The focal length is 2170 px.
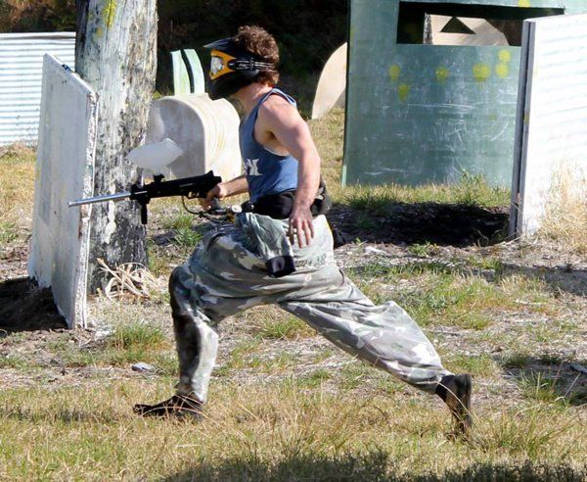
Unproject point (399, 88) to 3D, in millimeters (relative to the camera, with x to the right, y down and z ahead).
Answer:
(1093, -1567, 22344)

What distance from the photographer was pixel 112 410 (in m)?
9.44

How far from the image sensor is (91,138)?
38.8ft

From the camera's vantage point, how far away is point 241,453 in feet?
26.0

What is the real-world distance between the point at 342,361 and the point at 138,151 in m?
3.11

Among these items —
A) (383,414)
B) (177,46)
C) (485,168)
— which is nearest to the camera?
(383,414)

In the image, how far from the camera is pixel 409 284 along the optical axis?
48.0 ft

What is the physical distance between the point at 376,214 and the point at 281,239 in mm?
10273

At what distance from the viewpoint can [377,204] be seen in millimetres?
19125

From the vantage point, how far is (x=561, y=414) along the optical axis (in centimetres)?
946

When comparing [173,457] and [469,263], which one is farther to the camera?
[469,263]

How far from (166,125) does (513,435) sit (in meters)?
14.9

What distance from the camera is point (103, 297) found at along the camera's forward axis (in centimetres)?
1382

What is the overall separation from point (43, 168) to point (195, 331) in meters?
5.59

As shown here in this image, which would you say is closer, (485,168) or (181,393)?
(181,393)

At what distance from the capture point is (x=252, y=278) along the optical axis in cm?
875

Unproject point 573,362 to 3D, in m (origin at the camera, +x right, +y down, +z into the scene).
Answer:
(1.48, 0.64, 11.45)

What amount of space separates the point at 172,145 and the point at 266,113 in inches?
21.7

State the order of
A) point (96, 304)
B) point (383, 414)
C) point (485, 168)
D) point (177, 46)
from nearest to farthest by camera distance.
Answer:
1. point (383, 414)
2. point (96, 304)
3. point (485, 168)
4. point (177, 46)

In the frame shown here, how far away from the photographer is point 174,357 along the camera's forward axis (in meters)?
11.8

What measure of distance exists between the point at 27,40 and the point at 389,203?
33.9ft

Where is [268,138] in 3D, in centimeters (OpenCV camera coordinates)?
(-10, -41, 868)

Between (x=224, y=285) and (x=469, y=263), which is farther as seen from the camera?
(x=469, y=263)
